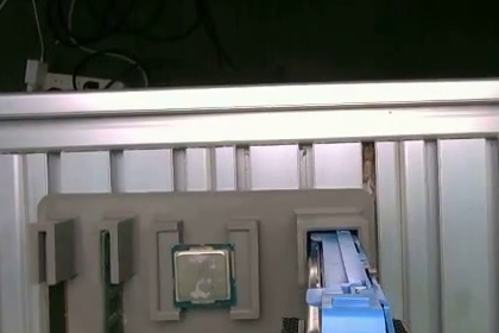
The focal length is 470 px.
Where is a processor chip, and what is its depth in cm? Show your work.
Position in the image: (202, 276)
Edges: (202, 245), (205, 306)
Size in the image = √((205 − 202)² + (306 − 245)²) = 61 px
Actual size ≈ 3.6 cm
Depth = focal length × actual size / size in the image = 470 × 3.6 / 61 = 27.7 cm
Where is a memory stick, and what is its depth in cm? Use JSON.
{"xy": [112, 328], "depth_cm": 26.9}
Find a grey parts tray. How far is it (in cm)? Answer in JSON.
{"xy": [270, 211], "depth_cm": 29.0}
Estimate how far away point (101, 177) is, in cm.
29.5
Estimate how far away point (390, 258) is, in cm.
30.0
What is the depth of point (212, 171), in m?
0.297
